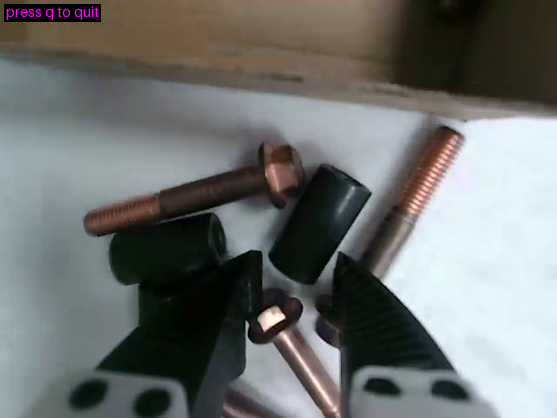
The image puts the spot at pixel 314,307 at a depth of 0.145 metres.
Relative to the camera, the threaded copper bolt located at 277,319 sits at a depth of 0.131 metres.
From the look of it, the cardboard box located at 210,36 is 0.126 metres from the camera.
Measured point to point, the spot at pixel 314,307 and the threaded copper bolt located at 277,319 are 0.020 metres apart.
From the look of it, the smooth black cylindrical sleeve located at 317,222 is 0.122 metres from the camera.
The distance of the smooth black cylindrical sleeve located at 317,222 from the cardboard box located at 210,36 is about 0.068 metres.
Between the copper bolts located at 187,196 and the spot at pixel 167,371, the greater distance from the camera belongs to the copper bolts located at 187,196.
